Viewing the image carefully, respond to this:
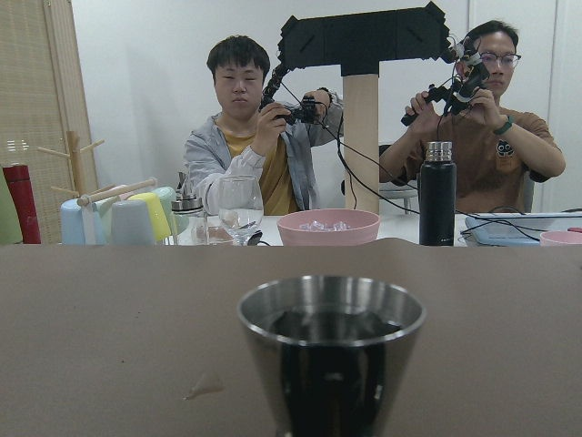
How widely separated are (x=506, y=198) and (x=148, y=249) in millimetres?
1255

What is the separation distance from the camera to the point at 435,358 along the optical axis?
310 mm

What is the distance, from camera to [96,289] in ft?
1.589

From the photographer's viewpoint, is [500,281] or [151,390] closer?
[151,390]

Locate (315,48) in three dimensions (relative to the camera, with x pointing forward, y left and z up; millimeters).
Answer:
(1116, -62, 454)

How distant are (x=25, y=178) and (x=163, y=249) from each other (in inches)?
16.20

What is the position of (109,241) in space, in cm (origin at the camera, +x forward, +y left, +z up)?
(73.9, 31.8, -3.6)

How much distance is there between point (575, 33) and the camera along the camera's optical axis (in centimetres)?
210.9

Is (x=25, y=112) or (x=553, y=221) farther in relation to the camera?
(x=25, y=112)

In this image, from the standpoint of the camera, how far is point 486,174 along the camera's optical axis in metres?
1.445

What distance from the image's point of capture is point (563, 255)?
509 mm

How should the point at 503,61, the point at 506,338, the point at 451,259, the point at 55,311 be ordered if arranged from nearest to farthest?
1. the point at 506,338
2. the point at 55,311
3. the point at 451,259
4. the point at 503,61

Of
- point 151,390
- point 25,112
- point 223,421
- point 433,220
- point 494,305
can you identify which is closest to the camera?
point 223,421

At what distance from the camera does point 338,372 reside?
149 millimetres

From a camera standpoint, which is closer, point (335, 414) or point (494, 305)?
point (335, 414)

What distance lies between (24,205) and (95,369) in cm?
65.2

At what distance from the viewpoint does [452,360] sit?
305mm

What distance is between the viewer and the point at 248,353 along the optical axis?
12.99 inches

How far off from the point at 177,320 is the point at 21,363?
0.125 m

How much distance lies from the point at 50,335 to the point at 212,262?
8.51 inches

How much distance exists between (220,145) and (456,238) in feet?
2.442

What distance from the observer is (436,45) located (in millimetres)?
1057

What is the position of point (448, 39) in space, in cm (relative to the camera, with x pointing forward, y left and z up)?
(106.7, -39.7, 45.8)
